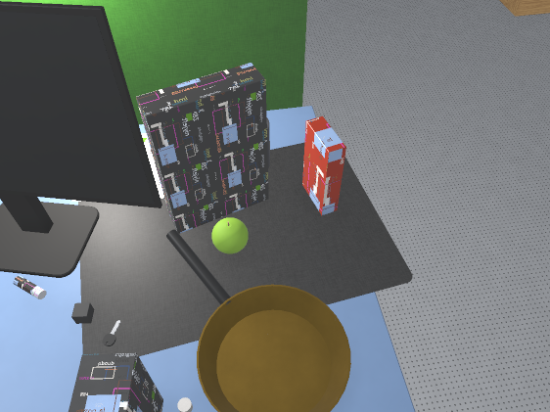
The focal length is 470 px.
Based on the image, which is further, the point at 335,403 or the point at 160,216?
the point at 160,216

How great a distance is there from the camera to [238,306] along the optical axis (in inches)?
31.54

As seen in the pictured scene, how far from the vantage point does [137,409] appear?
1.927 feet

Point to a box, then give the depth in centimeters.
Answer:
(323, 164), 86.5 centimeters

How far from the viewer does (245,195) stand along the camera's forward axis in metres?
0.944

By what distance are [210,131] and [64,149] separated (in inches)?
9.10

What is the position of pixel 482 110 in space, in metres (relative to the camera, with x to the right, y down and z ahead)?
(1.171, -0.541, 2.651)

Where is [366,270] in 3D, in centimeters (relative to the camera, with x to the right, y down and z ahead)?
(17.0, 12.0, 87.7)

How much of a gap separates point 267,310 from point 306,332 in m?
0.078

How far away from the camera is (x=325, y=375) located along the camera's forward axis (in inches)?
29.50

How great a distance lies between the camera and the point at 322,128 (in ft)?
2.830

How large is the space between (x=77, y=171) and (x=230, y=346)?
381 mm

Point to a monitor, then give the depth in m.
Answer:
[42, 129], 0.684 m

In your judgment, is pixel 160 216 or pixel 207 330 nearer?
pixel 207 330

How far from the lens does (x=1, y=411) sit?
0.719 m

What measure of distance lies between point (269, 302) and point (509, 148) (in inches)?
82.55

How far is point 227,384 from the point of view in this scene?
2.430 feet

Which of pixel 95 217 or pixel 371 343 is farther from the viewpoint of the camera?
pixel 95 217

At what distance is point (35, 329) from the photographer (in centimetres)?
80.5

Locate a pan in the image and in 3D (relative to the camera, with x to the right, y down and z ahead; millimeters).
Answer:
(269,354), at (-9, 244, 771)
